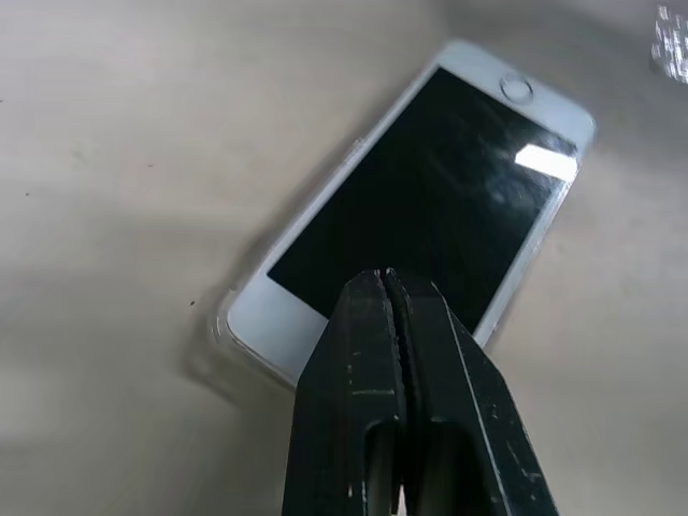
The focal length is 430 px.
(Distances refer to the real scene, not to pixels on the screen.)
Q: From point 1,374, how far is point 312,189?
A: 83 mm
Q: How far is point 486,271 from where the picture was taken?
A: 112 mm
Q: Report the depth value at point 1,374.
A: 88 mm
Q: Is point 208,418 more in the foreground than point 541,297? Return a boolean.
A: true
